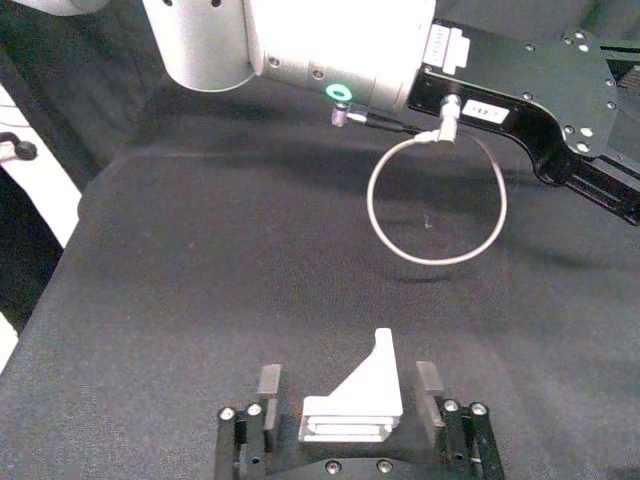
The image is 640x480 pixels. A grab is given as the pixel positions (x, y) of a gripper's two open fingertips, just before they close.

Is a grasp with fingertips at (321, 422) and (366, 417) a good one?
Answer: No

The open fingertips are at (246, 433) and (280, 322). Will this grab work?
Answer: No

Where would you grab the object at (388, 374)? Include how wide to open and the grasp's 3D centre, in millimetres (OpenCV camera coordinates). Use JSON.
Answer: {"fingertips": [[354, 339], [362, 463]], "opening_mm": 59, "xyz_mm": [18, 73, 185]}

